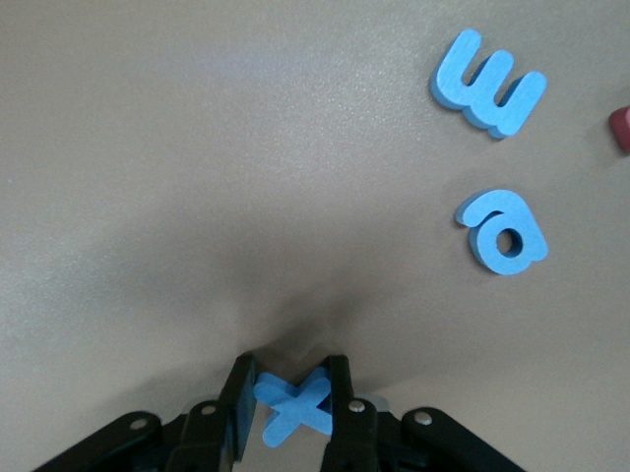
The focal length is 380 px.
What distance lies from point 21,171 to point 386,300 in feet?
0.47

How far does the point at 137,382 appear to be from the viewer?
0.15 meters

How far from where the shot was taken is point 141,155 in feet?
0.46

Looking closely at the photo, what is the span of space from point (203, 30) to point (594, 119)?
146 millimetres

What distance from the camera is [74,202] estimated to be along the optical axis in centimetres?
13.9

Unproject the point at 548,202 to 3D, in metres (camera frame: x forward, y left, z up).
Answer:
(0.145, -0.088, 0.014)

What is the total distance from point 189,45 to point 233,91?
0.02 m

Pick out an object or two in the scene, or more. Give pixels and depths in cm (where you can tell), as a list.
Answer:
- blue x-shaped letter (296, 405): 14.7 cm
- red letter (620, 129)

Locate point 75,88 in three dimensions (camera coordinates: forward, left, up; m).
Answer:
(0.134, 0.086, 0.053)

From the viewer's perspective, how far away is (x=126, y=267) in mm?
143

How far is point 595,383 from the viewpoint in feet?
0.51

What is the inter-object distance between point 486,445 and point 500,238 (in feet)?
0.25

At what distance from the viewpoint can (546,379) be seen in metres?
0.15

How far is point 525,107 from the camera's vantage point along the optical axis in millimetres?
133

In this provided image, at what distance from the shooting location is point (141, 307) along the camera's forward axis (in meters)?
0.15
